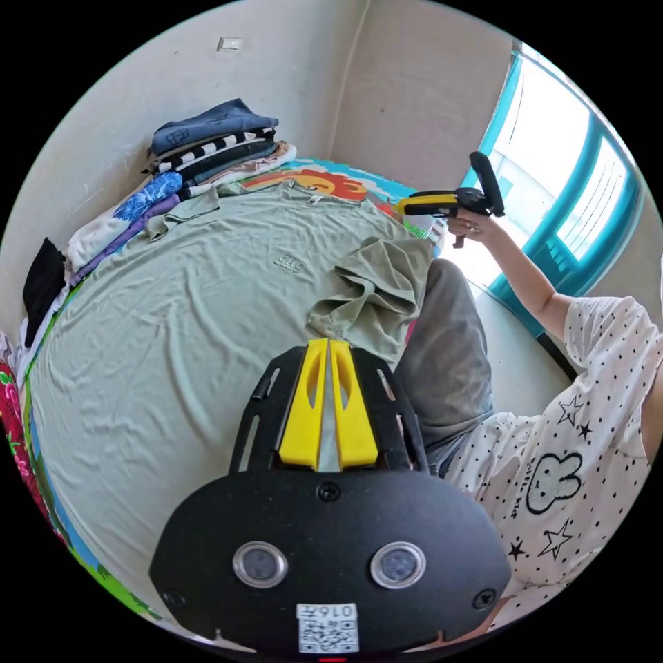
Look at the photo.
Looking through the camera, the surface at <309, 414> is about 8 centimetres away.
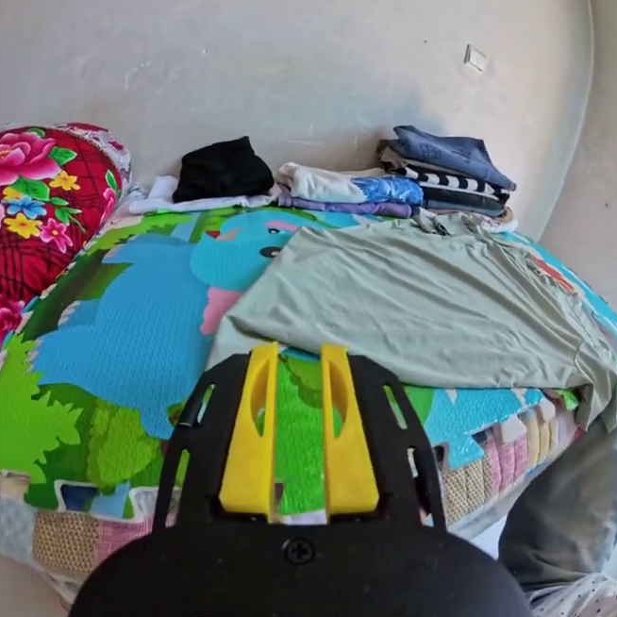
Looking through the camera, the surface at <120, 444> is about 22 centimetres away.
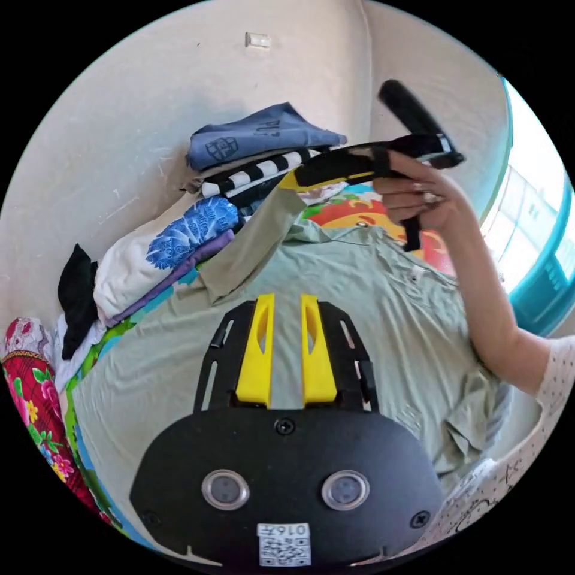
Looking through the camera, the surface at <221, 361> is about 7 centimetres away.
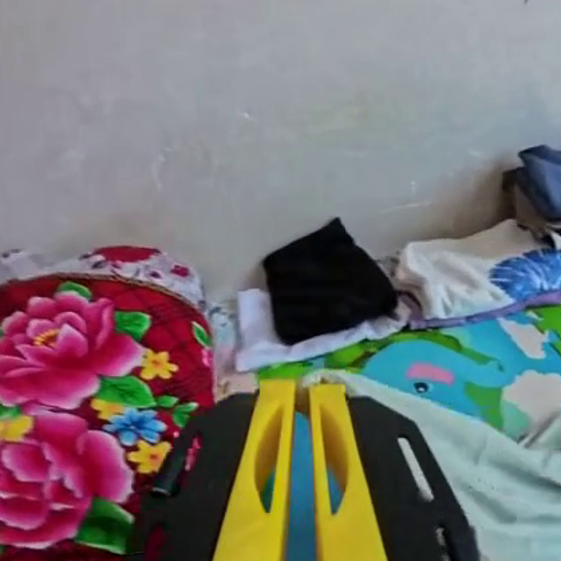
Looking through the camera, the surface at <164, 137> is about 108 centimetres away.
